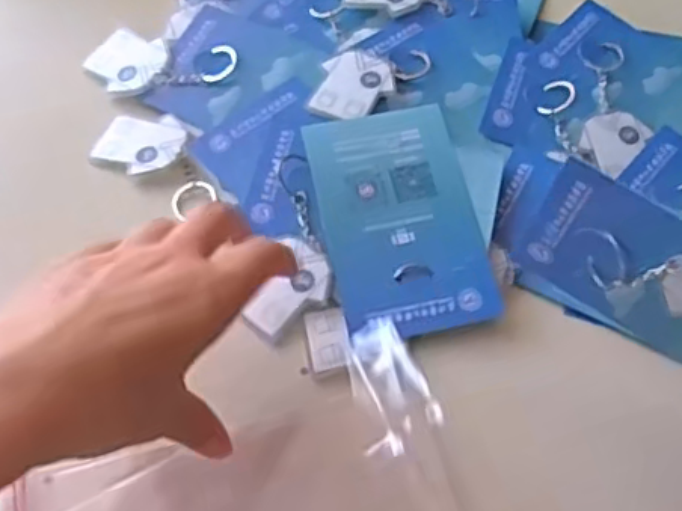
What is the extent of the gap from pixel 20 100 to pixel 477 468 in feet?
1.277

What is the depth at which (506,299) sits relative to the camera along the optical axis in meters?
0.439

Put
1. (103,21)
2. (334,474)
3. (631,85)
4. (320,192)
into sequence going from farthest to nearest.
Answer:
(103,21), (631,85), (320,192), (334,474)

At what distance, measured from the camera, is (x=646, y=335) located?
1.288 ft

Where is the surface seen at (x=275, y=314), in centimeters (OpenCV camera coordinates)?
(-3.3, 2.9, 43.9)

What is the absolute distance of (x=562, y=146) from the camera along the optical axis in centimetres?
49.0

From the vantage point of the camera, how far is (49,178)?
0.569 meters

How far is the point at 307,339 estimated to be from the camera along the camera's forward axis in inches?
17.12

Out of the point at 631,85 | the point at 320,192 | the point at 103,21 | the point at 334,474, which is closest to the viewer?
the point at 334,474

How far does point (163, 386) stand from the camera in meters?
0.324

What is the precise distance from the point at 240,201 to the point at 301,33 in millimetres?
134

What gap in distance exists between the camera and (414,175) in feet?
1.545

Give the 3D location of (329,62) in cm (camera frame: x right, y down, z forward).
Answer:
(-0.7, -11.7, 51.6)

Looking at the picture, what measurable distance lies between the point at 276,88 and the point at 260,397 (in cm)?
19.4

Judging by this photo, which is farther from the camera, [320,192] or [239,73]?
[239,73]

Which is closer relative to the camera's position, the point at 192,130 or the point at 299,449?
the point at 299,449

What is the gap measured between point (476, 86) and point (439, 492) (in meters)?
0.242

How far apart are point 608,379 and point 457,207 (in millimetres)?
119

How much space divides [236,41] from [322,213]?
0.141 m

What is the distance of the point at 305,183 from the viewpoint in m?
0.471

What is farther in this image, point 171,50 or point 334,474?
point 171,50

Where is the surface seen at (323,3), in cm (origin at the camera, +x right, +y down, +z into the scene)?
(-1.1, -16.3, 55.1)

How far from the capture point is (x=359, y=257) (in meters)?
0.450
